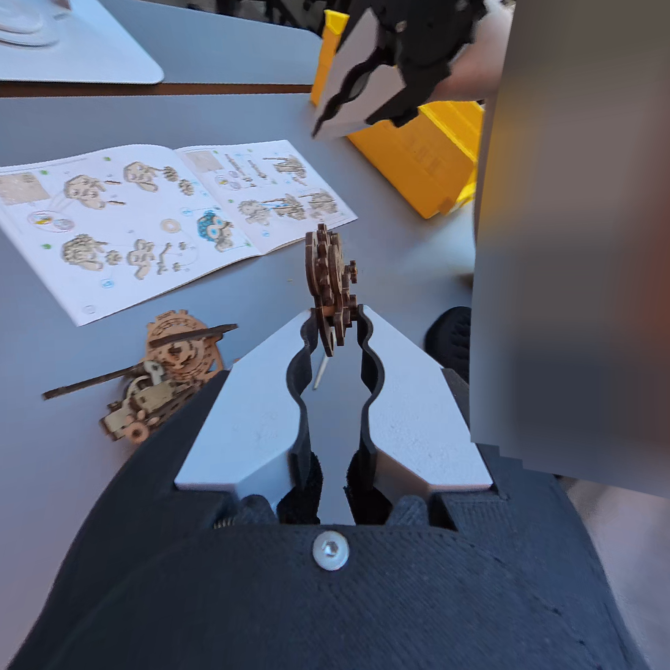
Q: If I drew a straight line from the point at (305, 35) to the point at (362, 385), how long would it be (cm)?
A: 71.9 centimetres
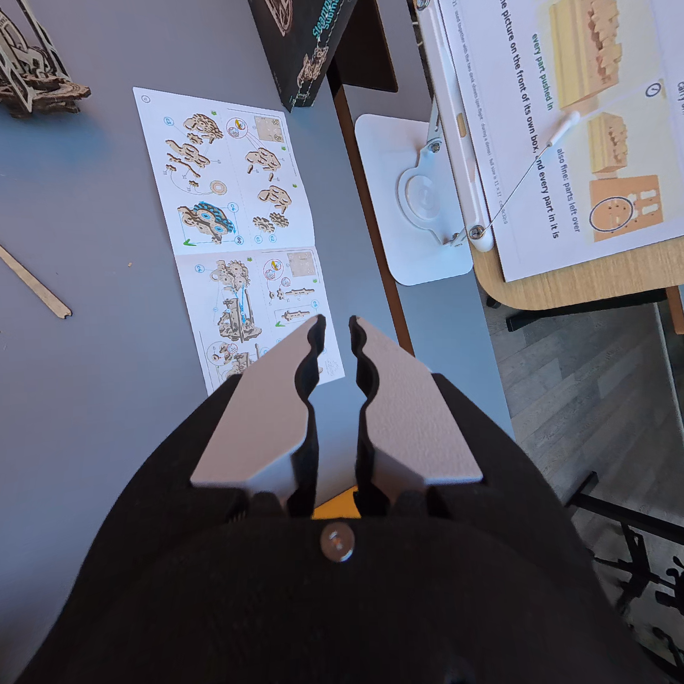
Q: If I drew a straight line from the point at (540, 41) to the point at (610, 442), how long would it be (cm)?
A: 291.3 centimetres
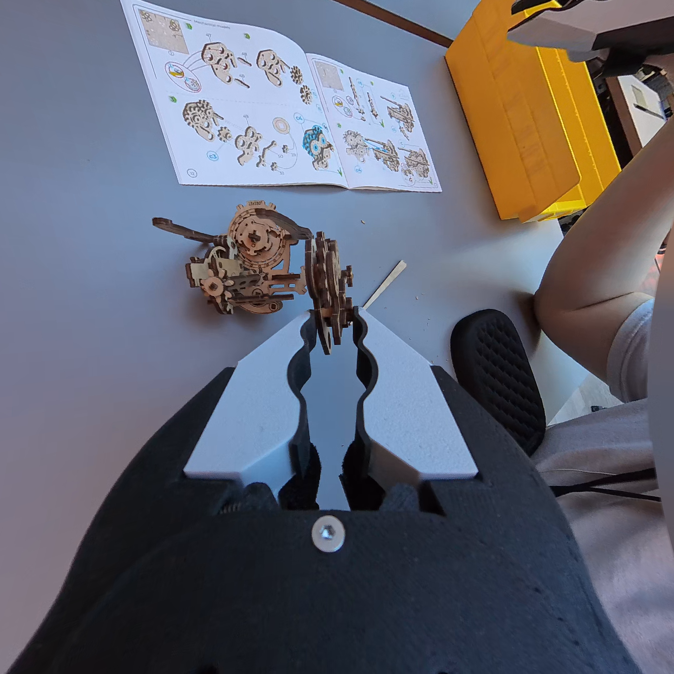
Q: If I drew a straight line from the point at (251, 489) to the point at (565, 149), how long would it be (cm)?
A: 48.5 centimetres
